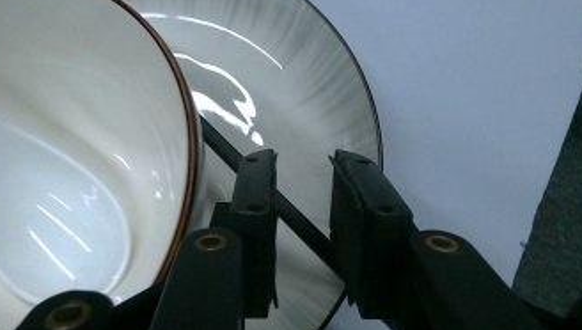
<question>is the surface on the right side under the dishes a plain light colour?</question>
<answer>yes, it's a plain pale surface.</answer>
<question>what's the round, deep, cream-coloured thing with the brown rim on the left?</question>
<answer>a bowl or cup</answer>
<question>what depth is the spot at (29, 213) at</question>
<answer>11.7 cm</answer>
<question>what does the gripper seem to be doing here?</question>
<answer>reaching for a thin dark stick by the dishes</answer>
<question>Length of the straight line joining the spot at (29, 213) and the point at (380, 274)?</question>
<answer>10.9 cm</answer>
